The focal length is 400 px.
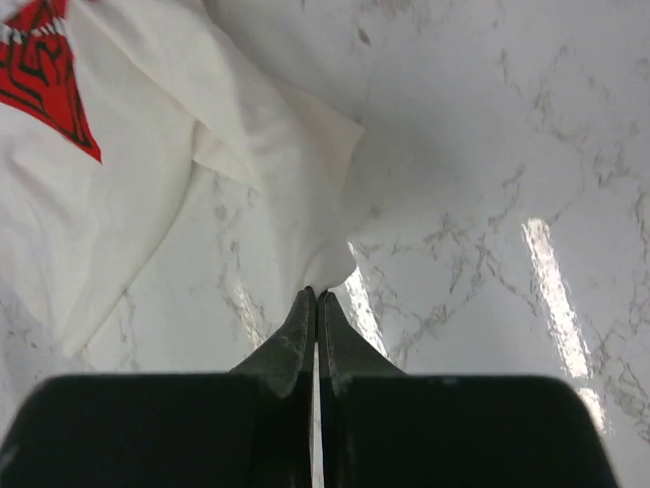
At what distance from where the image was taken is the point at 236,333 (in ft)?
1.124

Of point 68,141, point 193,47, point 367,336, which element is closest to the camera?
point 193,47

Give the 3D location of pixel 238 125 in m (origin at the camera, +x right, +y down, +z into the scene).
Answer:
(-0.051, -0.071, 0.236)

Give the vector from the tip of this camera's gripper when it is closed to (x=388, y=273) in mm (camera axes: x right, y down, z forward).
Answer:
(48, 0, 133)

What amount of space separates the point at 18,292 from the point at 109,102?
290mm

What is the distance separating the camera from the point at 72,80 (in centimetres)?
33.1

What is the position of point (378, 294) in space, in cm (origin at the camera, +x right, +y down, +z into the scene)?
(4.0, 3.6, 28.7)

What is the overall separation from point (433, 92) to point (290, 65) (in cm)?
10.8

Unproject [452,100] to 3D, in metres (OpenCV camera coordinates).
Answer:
(0.082, -0.092, 0.252)

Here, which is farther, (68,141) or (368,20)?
(68,141)

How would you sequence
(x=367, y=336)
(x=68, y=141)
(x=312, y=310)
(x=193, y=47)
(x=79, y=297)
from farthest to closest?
1. (x=79, y=297)
2. (x=68, y=141)
3. (x=367, y=336)
4. (x=193, y=47)
5. (x=312, y=310)

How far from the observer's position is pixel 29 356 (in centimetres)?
47.0

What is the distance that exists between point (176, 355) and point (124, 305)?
0.251 feet

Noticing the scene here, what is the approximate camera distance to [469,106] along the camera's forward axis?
0.814 feet

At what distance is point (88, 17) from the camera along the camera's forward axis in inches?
11.62

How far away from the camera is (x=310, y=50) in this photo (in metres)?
0.286

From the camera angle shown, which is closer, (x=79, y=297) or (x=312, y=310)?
(x=312, y=310)

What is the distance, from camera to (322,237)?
180 mm

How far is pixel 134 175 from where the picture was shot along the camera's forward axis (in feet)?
1.145

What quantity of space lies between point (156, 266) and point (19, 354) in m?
0.265

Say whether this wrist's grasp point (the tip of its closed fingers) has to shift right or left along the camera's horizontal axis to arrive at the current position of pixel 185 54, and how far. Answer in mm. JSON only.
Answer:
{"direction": "left", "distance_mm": 91}

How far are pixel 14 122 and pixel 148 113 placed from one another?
8.89 inches

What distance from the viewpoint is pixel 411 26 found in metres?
0.256

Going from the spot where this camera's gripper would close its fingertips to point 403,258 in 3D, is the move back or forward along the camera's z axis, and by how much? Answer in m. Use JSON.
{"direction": "forward", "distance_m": 0.127}

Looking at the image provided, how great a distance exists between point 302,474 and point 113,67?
336 millimetres

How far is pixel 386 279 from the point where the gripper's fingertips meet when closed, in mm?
142
